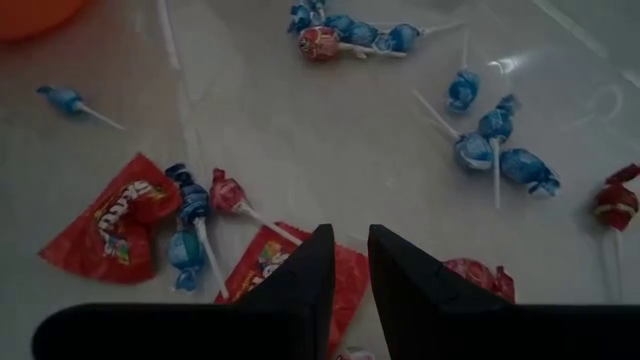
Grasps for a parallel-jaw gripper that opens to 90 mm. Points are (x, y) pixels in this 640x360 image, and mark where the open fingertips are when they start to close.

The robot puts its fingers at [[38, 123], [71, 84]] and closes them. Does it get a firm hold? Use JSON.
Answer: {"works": true}

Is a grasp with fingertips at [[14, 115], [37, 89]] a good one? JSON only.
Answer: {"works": false, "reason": "misses"}

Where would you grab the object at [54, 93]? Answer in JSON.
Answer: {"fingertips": [[49, 122], [78, 88]]}

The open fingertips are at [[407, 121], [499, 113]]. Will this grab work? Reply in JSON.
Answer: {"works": false, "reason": "finger_hits_object"}

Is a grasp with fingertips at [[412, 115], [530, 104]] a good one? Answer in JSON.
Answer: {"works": false, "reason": "blocked"}

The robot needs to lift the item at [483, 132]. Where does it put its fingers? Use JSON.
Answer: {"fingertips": [[425, 166], [555, 157]]}

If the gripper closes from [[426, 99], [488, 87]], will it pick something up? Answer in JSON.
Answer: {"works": true}

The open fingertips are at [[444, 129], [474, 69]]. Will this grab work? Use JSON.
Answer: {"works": true}

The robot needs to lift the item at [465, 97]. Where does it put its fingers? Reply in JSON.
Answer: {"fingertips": [[424, 120], [494, 76]]}

